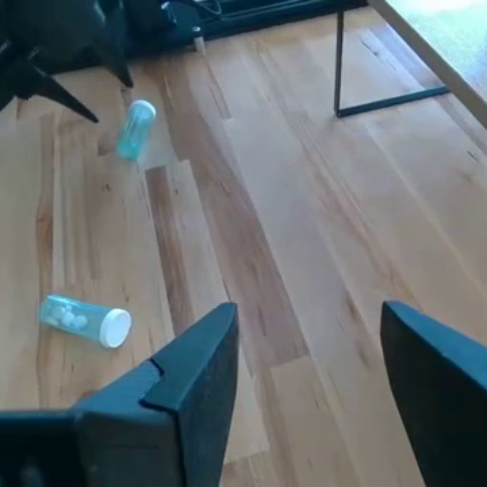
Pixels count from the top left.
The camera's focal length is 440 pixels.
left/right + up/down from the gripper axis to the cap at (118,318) 121mm to the left, 100mm down
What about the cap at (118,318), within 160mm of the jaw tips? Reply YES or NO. NO
